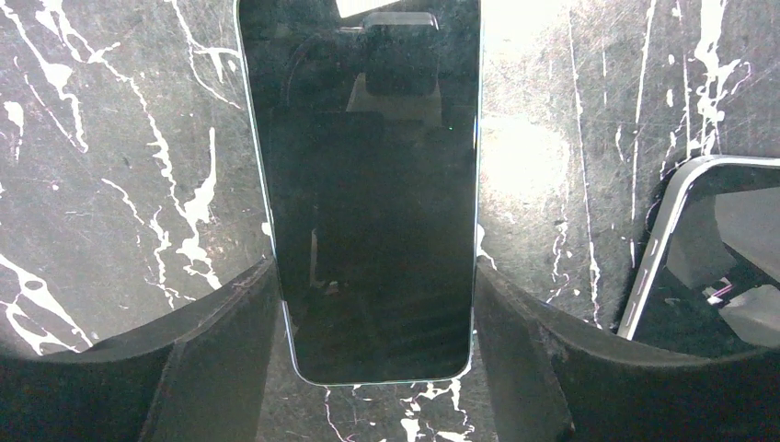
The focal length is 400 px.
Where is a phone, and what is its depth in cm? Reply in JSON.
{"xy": [364, 75], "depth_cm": 12.0}
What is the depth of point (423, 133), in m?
0.126
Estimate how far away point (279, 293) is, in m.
0.143
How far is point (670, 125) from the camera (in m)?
0.133
